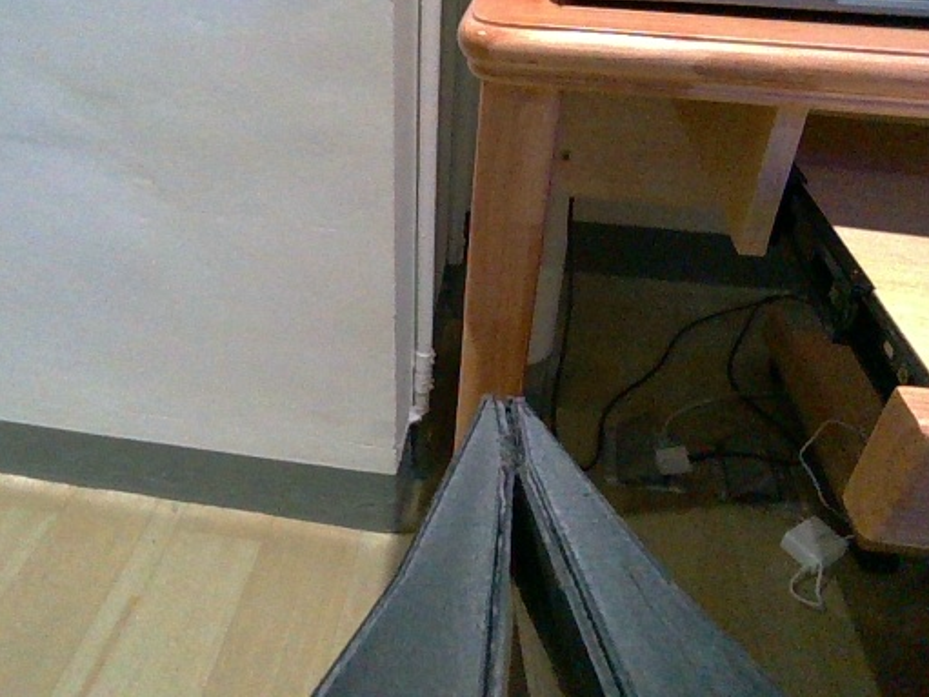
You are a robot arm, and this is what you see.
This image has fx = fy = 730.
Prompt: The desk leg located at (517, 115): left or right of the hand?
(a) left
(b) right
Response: (b) right

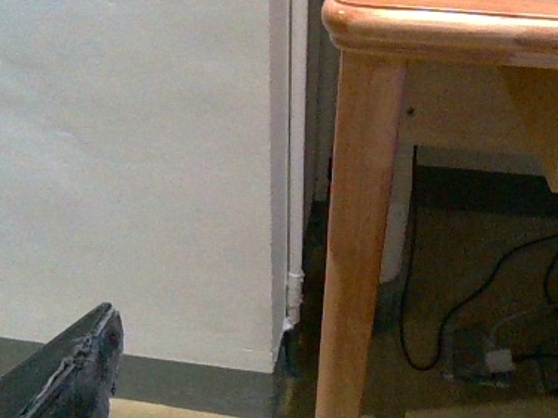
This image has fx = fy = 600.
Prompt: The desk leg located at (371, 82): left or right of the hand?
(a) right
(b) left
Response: (a) right

